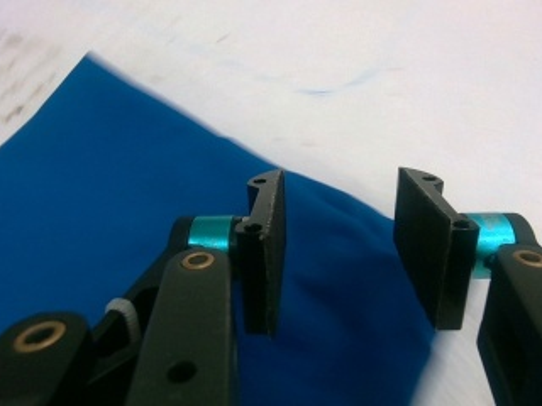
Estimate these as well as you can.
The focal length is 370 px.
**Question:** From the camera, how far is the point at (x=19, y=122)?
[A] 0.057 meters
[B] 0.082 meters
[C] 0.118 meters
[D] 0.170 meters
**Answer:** D

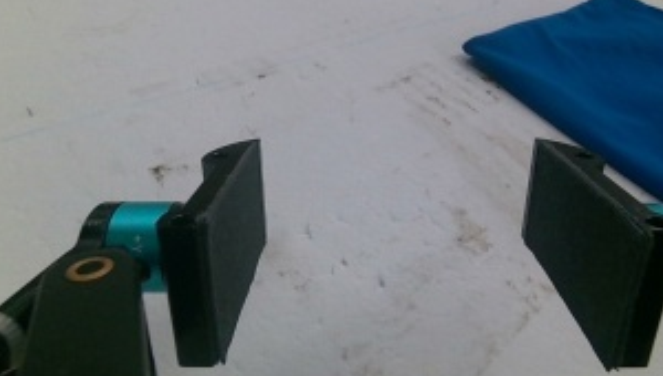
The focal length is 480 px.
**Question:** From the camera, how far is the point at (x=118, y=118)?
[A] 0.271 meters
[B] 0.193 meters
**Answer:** B

